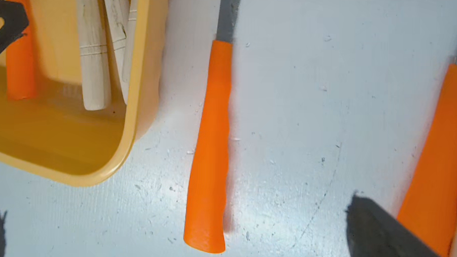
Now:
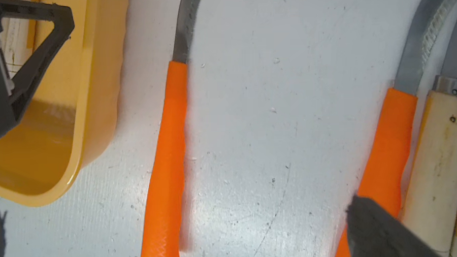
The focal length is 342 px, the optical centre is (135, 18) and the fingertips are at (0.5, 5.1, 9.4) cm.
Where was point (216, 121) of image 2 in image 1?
[262, 101]
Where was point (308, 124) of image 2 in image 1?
[361, 102]
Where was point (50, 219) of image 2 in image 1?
[83, 202]
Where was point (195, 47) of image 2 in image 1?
[240, 26]
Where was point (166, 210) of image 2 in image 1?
[210, 191]
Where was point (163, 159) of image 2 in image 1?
[206, 140]
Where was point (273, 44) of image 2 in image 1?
[324, 22]
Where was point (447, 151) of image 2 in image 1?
out of view
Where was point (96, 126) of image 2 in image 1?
[142, 106]
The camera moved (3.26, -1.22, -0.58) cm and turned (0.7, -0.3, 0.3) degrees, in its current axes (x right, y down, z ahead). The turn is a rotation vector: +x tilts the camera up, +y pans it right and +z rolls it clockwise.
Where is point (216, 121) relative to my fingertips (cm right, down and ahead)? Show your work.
Same point in image 1: (262, 101)
Lens distortion: small
Corrected for the turn = (262, 101) rotated by (-0.7, 0.3, -0.3) degrees = (265, 105)
Parallax in x = 265 - 216 = 49 px
Pixels from centre = 265 - 135 = 130 px
Depth = (focal length · move right - pixels from centre · move ahead) / parallax = (342 · 3.26 - 130 · (-0.58)) / 49 = (1114.92 - (-75.4)) / 49 = 1190.32 / 49 = 24.3 cm
Right of the camera ≈ 5.7 cm
Down from the camera ≈ 6.8 cm
Offset = (right, down, depth) - fingertips = (5.7, 6.8, 24.3) - (0.5, 5.1, 9.4) = (5.2, 1.7, 14.9) cm
Would the fingertips close on that exact spot? no
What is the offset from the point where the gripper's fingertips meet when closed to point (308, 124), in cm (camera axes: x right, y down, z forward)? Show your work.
Same point in image 1: (361, 102)
Lens distortion: small
Corrected for the turn = (361, 102) rotated by (-0.7, 0.3, -0.3) degrees = (365, 106)
Parallax in x = 365 - 308 = 57 px
Pixels from centre = 365 - 135 = 230 px
Depth = (focal length · move right - pixels from centre · move ahead) / parallax = (342 · 3.26 - 230 · (-0.58)) / 57 = (1114.92 - (-133.4)) / 57 = 1248.32 / 57 = 21.9 cm
Right of the camera ≈ 11.1 cm
Down from the camera ≈ 6.3 cm
Offset = (right, down, depth) - fingertips = (11.1, 6.3, 21.9) - (0.5, 5.1, 9.4) = (10.6, 1.2, 12.5) cm
Would the fingertips close on that exact spot? no
